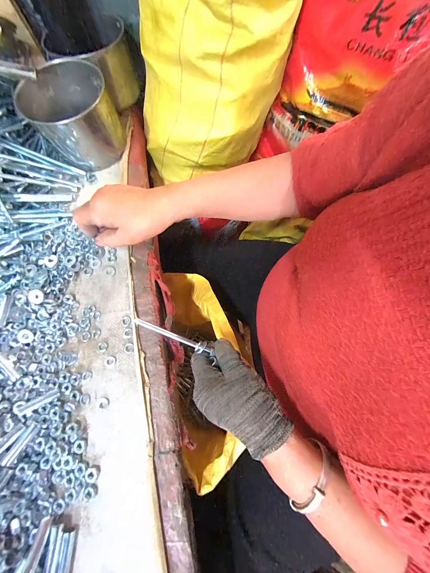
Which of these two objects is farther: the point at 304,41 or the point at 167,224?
the point at 304,41

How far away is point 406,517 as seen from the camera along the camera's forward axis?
0.138 metres

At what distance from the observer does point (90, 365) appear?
0.295 metres

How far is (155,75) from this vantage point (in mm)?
354

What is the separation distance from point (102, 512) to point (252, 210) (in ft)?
1.393

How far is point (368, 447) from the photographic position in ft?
0.524

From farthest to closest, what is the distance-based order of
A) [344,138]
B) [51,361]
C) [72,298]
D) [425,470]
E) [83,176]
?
[83,176], [72,298], [51,361], [344,138], [425,470]

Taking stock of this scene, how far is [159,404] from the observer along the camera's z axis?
0.285 meters

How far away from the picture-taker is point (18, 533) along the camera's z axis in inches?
8.85

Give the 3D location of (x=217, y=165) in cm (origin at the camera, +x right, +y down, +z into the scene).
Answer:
(0.5, -24.6, 44.2)

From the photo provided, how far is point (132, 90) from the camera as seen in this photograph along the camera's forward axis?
1.338 feet

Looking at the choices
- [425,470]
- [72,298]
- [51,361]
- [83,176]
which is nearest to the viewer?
[425,470]

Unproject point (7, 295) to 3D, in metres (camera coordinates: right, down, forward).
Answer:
(-0.284, 0.013, 0.298)

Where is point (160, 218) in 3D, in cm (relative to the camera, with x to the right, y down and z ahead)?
(-7.2, -9.0, 28.8)

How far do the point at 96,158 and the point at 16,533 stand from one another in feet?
1.633

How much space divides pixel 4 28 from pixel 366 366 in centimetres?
60.1

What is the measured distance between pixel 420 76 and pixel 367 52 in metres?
0.238

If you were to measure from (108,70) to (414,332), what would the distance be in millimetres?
545

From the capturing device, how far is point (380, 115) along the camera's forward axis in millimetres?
185

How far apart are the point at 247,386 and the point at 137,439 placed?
16.8 cm

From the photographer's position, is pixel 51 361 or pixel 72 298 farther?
pixel 72 298

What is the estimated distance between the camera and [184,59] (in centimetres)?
31.2
